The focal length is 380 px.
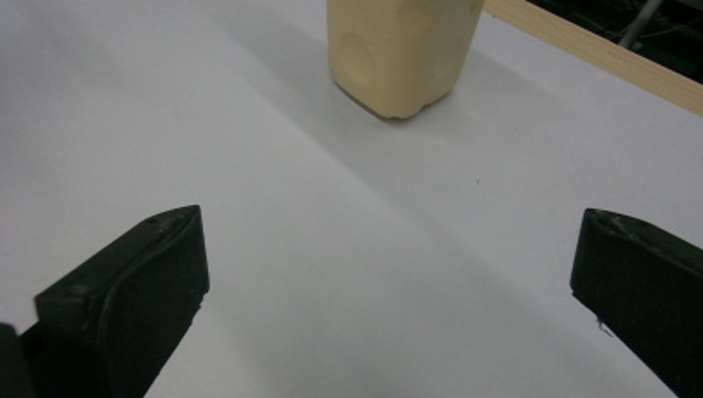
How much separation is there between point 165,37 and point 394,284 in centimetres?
28.6

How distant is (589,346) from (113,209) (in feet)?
0.896

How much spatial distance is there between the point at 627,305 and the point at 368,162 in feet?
0.610

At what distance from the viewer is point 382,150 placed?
259 mm

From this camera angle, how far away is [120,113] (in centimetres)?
26.9

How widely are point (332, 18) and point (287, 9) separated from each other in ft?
0.453

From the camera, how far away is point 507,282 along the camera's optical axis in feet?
0.680

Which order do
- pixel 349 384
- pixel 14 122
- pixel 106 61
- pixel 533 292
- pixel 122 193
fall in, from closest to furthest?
pixel 349 384
pixel 533 292
pixel 122 193
pixel 14 122
pixel 106 61

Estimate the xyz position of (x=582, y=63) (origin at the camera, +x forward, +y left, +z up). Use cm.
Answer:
(32.5, -20.3, 11.9)

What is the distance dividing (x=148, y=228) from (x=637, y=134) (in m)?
0.331

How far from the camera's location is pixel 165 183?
236mm

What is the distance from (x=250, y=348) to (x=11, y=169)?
195mm

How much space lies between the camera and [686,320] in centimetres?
6.7

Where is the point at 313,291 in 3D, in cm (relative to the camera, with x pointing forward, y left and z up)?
(20.0, 2.0, -4.9)

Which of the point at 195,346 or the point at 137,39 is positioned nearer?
the point at 195,346

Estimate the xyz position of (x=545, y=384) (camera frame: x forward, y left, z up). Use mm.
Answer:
(178, -93, -89)

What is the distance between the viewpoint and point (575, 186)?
0.810ft

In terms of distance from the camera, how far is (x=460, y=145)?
26.5cm

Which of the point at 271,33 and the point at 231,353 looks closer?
the point at 231,353

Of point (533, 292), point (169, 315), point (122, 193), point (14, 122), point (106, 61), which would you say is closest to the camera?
point (169, 315)

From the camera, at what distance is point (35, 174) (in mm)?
236

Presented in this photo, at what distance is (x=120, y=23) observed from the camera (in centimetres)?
33.1

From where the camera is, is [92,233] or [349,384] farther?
[92,233]
